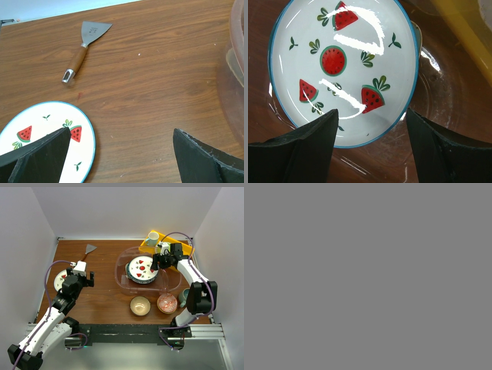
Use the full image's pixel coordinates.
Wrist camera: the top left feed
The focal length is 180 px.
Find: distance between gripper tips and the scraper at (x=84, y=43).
37.8 centimetres.

